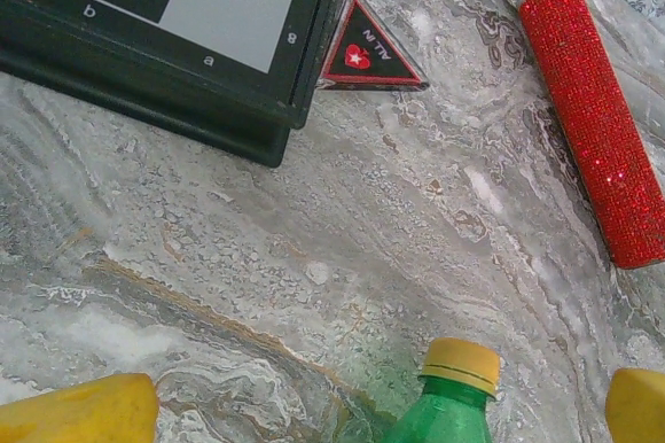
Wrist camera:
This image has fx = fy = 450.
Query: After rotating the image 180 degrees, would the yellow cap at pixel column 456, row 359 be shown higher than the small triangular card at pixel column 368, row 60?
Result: Yes
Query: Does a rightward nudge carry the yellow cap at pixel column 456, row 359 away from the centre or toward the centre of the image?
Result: Away from the centre
